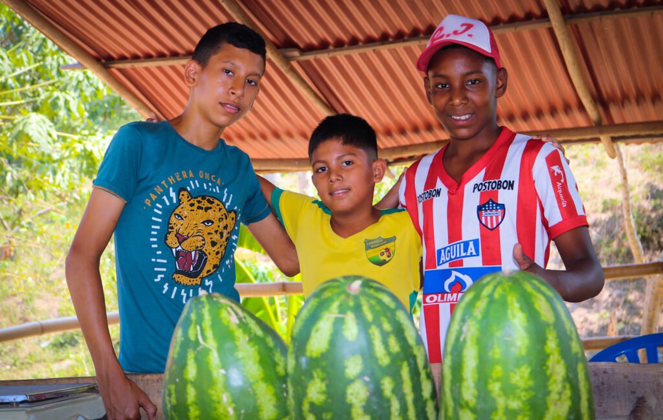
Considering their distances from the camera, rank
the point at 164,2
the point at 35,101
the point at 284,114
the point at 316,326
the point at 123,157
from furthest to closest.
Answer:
the point at 35,101 > the point at 284,114 > the point at 164,2 > the point at 123,157 > the point at 316,326

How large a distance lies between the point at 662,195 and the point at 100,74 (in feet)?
38.8

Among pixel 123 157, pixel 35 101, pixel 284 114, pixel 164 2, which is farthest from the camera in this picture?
pixel 35 101

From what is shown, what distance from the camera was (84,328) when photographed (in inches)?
66.3

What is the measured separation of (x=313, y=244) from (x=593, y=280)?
1208 millimetres

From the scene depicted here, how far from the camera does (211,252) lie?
2148 millimetres

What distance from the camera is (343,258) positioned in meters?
2.52

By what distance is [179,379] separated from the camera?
0.88 metres

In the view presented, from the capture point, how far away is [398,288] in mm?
2443

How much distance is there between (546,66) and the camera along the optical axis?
4.70 meters

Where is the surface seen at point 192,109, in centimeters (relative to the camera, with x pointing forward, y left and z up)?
(233, 52, 37)

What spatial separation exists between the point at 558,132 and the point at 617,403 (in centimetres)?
406

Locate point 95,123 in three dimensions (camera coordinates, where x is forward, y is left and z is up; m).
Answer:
(15.03, 5.65, 2.08)

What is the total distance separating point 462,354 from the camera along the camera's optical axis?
0.77 meters

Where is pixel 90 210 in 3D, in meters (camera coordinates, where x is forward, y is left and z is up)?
(1.88, 0.72, 0.00)

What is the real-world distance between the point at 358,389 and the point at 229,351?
20cm

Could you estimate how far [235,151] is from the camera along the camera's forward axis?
2479 mm

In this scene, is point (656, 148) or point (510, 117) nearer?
point (510, 117)

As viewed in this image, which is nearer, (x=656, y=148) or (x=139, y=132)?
(x=139, y=132)

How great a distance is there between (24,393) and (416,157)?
485 centimetres

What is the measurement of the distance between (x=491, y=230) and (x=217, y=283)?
3.19 feet

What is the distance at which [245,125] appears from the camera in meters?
5.96

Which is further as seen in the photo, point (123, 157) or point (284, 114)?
point (284, 114)
